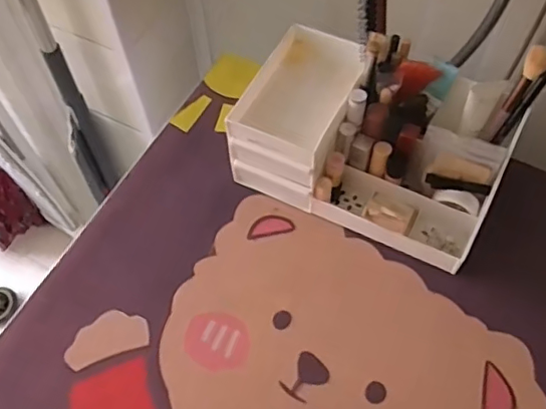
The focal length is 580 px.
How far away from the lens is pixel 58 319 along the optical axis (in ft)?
1.874

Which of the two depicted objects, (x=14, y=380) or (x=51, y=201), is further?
(x=51, y=201)

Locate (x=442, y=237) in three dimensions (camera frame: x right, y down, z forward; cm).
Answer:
(17.6, 3.4, 60.6)

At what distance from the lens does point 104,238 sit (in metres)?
0.614

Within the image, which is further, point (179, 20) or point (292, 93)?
point (179, 20)

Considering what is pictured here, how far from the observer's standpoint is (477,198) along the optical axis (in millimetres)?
587

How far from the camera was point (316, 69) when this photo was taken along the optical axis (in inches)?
25.27

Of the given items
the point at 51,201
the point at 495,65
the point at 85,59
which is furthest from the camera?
the point at 51,201

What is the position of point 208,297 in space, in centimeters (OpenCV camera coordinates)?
(-6.6, 9.4, 58.6)

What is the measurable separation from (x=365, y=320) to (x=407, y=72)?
0.248 metres

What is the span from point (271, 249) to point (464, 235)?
199 millimetres

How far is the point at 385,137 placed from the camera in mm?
595

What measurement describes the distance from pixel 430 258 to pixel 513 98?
6.94 inches

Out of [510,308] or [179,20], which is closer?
[510,308]

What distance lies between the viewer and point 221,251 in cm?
61.3

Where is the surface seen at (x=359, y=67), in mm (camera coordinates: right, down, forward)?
(89, -141, 596)

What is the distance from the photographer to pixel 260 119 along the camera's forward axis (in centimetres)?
60.9

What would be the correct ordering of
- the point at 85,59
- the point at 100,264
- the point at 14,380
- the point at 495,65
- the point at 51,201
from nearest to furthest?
the point at 14,380 < the point at 100,264 < the point at 495,65 < the point at 85,59 < the point at 51,201

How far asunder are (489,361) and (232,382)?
24.1 cm

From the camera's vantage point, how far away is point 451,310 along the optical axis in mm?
573

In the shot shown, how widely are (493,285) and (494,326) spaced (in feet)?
0.132

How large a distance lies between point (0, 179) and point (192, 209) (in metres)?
0.726

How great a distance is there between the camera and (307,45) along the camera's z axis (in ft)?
2.128
